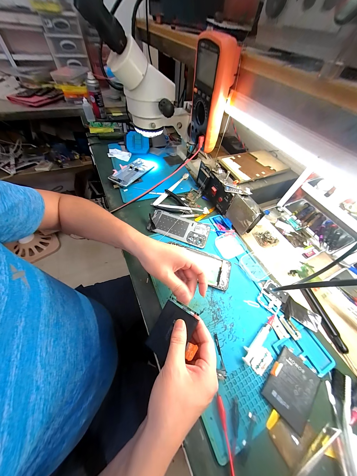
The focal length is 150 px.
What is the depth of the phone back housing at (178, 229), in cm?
41.0
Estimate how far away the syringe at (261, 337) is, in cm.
28.0
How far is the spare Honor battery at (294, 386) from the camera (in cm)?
24.5
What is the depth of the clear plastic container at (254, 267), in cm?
35.9
